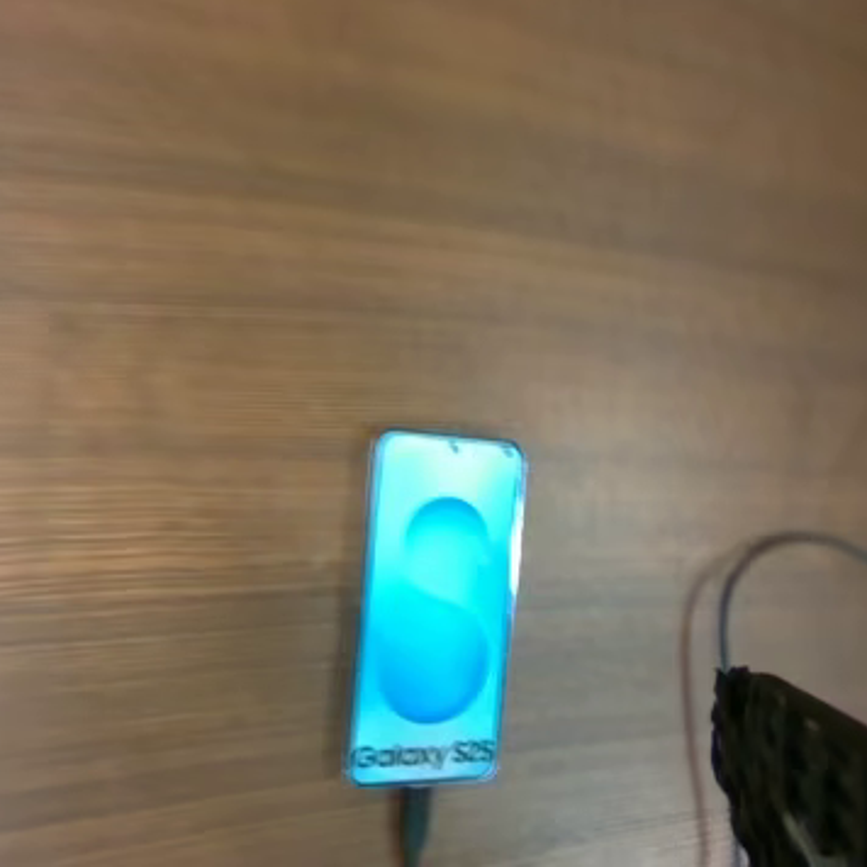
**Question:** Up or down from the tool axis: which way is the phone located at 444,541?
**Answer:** down

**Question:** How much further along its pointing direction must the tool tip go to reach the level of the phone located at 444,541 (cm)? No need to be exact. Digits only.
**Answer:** 21

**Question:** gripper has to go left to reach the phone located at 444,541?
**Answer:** No.

